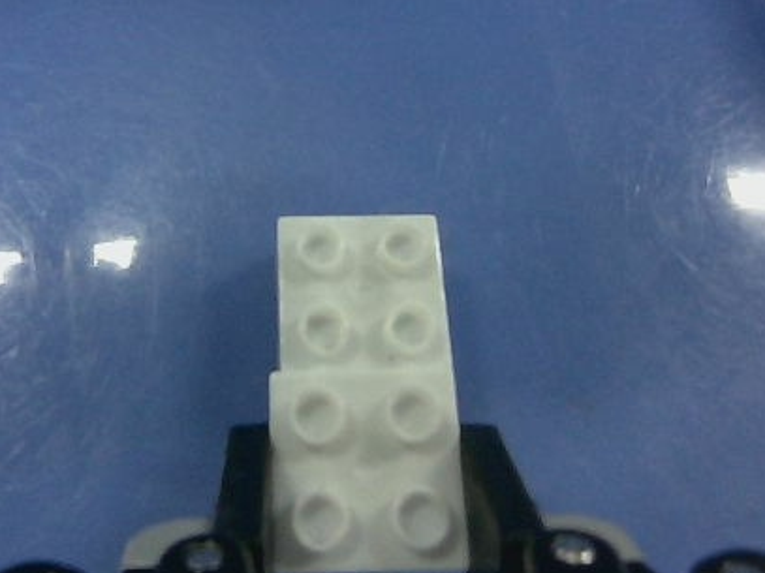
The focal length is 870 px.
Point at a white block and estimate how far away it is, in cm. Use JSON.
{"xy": [363, 410], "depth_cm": 15.3}
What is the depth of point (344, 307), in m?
0.165
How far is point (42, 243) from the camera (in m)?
0.189
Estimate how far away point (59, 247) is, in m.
0.189
